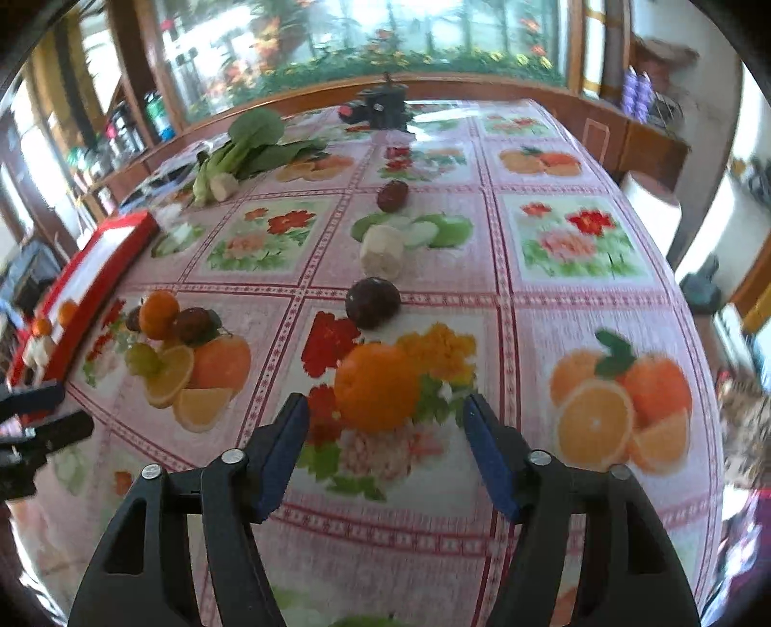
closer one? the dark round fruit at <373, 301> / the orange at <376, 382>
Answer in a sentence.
Comparing the dark round fruit at <373, 301> and the orange at <376, 382>, the smaller distance from the camera belongs to the orange.

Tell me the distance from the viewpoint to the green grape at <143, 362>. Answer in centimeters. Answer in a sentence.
The green grape at <143, 362> appears at a camera distance of 14.7 centimeters.

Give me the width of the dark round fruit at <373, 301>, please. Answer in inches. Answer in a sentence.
The real width of the dark round fruit at <373, 301> is roughly 1.1 inches.

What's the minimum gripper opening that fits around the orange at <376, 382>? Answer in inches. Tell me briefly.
The estimated width of the orange at <376, 382> is 1.4 inches.

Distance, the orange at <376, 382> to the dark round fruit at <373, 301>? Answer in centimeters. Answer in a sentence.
The estimated distance from the dark round fruit at <373, 301> to the orange at <376, 382> is 4.8 centimeters.

